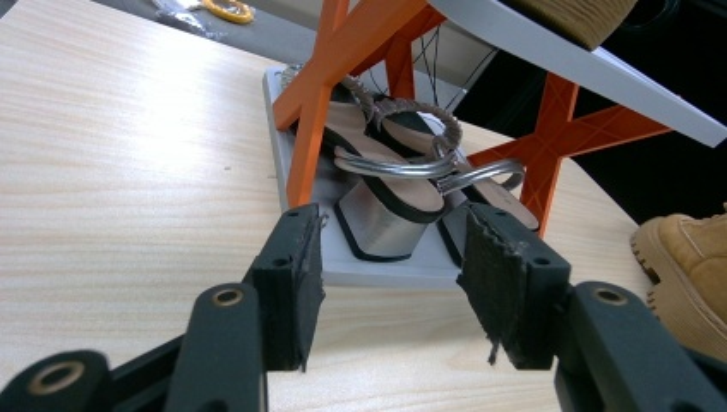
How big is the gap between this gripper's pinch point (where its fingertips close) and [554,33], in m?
0.103

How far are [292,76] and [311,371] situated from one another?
0.779 feet

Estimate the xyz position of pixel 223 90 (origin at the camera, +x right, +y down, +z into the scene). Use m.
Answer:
(-0.125, -0.105, 0.333)

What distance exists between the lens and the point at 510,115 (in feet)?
4.567

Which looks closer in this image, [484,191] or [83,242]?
[83,242]

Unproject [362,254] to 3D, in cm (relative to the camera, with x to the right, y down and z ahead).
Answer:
(0.0, 3.2, 24.5)

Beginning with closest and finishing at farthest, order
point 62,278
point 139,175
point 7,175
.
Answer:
point 62,278 → point 7,175 → point 139,175

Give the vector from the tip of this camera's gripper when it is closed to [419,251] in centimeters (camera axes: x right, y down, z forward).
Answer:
(3.2, 2.6, 16.7)

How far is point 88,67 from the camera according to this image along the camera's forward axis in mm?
273

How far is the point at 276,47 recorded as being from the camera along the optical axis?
1979 mm

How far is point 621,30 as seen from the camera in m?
1.109

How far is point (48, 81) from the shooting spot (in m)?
0.245

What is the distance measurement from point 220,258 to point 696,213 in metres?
1.353

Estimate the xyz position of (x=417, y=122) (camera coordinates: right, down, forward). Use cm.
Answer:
(6.0, -9.3, 41.1)

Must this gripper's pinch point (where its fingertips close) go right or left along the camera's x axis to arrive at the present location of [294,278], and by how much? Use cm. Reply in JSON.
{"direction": "left", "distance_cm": 2.3}

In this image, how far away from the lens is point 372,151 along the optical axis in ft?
0.861

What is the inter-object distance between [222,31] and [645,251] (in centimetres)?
193.3

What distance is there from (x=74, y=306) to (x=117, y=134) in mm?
125

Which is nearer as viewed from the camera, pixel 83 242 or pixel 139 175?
pixel 83 242

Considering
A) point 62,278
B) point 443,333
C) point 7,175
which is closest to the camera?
point 62,278

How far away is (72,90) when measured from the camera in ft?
0.820

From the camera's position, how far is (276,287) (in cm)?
7.4

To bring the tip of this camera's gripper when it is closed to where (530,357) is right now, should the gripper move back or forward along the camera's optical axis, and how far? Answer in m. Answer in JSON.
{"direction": "back", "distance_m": 0.038}

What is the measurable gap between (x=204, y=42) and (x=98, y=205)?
24.9cm

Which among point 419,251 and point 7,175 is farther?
point 419,251

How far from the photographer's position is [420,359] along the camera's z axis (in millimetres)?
225

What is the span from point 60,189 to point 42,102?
0.255 feet
